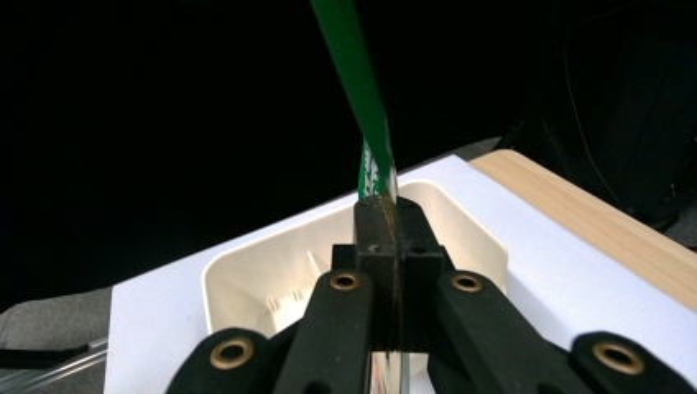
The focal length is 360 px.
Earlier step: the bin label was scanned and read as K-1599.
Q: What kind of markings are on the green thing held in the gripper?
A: It has white markings on its lower part, near the gripper tips.
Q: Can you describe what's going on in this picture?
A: A black gripper is holding something thin and green above a cream-coloured plastic bin. The bin sits on a white surface with a wood-toned surface to the right, and the background is mostly very dark.
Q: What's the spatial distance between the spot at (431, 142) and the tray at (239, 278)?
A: 41.8 inches
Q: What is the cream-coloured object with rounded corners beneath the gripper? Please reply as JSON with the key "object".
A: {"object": "plastic bin"}
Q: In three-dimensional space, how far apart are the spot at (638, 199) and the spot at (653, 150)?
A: About 7.6 inches, straight-line.
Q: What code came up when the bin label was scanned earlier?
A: The bin label was read as K-1599.
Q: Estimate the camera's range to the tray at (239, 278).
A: Close to 13.3 inches.
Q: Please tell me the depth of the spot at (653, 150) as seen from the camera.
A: The spot at (653, 150) sits about 44.2 inches away.
